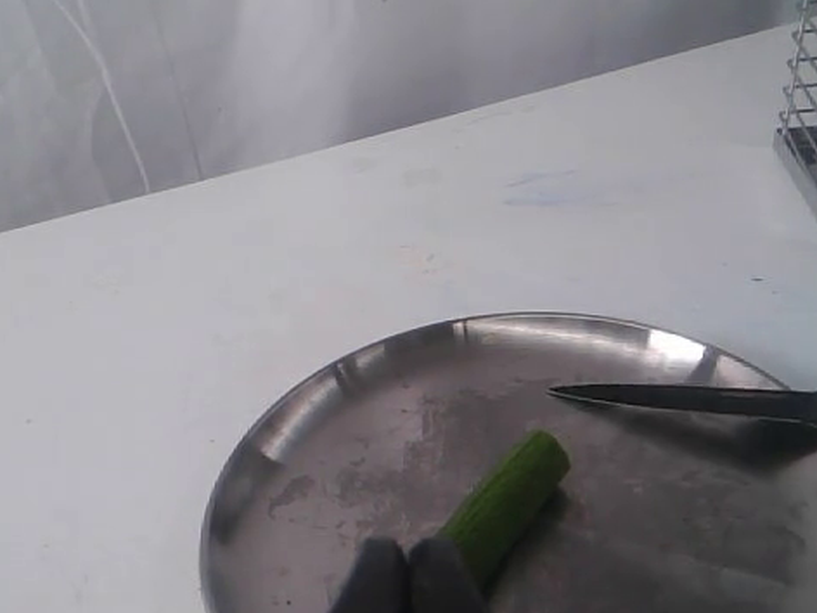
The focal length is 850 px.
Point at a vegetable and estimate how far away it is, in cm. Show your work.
Location: (506, 504)
Edge pixels: (480, 484), (532, 524)
Span in the image = √((532 − 480)² + (524 − 484)²) = 66 px
True span ≈ 2.6 cm
Depth = focal length × true span / span in the image = 850 × 2.6 / 66 = 33.5 cm
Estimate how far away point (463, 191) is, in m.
0.619
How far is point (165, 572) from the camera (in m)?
0.338
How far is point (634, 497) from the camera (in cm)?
34.1
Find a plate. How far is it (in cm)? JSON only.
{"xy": [276, 430], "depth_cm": 38.7}
